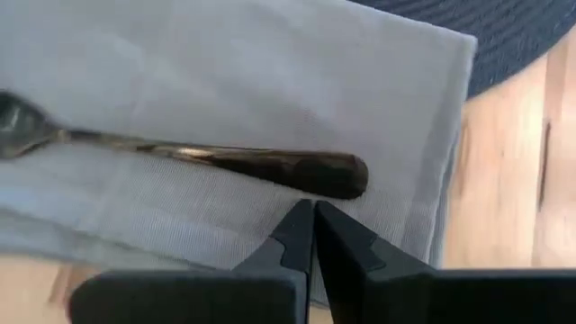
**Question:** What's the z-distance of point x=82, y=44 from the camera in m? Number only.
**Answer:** 0.110

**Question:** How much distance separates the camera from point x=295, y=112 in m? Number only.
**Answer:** 0.111

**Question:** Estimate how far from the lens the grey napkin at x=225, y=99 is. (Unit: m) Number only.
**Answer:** 0.110

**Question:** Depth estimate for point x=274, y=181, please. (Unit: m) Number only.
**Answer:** 0.108

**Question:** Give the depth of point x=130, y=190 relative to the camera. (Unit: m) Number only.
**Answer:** 0.105

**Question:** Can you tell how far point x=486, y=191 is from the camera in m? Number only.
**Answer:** 0.119

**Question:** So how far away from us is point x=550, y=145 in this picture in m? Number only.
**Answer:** 0.126

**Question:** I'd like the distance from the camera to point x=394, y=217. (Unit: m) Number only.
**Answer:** 0.109

